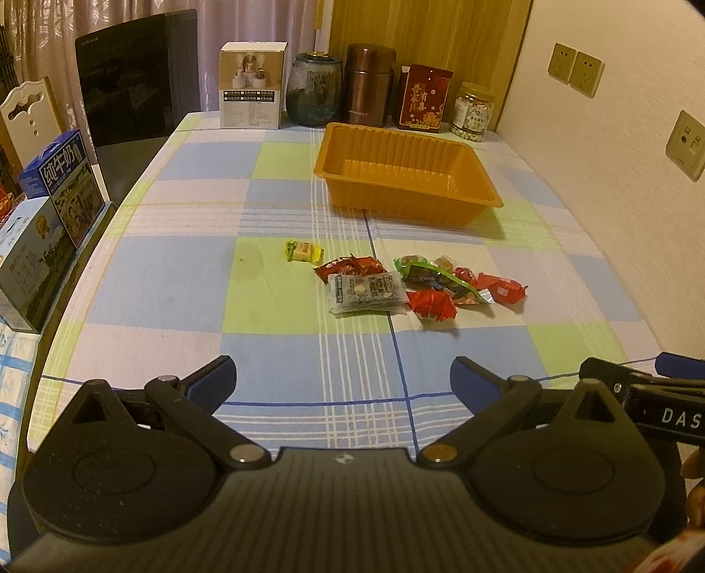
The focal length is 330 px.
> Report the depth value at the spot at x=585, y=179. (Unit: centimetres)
About 53.0 cm.
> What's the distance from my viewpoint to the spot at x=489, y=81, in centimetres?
About 72.0 cm.
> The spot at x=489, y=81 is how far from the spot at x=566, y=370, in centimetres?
77.5 cm
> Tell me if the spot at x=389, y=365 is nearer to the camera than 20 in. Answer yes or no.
yes
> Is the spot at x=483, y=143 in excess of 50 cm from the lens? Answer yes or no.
yes
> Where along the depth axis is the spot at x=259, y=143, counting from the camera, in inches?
Approximately 23.8 in.
